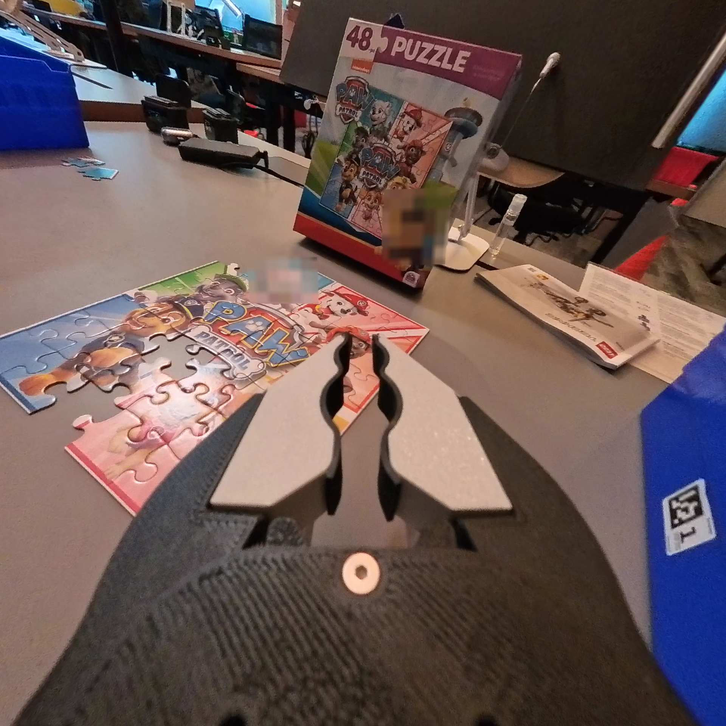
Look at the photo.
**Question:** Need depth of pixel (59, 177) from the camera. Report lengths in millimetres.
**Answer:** 403

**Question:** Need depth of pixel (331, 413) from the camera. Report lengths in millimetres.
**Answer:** 105

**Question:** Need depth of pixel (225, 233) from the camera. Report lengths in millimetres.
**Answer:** 380

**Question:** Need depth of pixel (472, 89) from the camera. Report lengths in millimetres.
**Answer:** 276

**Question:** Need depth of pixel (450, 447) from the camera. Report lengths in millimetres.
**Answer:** 77

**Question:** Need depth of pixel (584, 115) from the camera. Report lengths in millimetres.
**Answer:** 290

